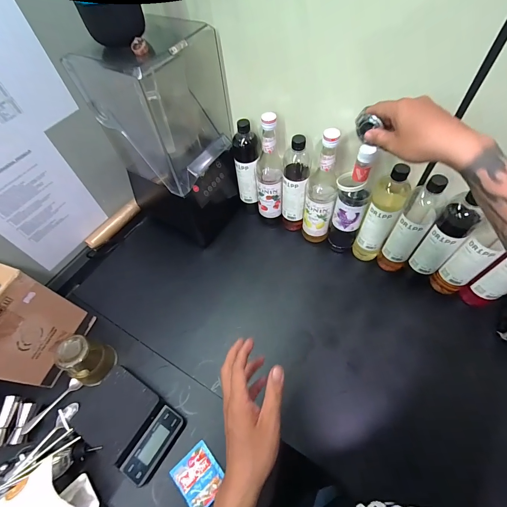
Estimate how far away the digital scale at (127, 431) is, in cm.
57.8
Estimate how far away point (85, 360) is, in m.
0.564
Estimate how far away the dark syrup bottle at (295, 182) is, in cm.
72.2
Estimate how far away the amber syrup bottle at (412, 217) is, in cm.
63.3
